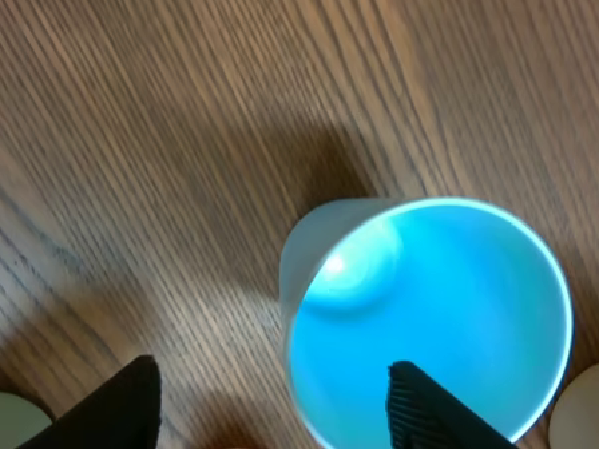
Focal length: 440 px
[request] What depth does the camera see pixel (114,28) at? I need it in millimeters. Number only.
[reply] 162
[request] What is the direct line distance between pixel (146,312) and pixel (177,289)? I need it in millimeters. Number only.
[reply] 16
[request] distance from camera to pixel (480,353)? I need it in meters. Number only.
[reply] 0.141
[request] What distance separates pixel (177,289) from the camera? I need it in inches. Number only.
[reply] 7.2
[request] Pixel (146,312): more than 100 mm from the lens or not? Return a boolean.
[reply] true
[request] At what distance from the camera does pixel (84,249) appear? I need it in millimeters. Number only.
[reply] 173
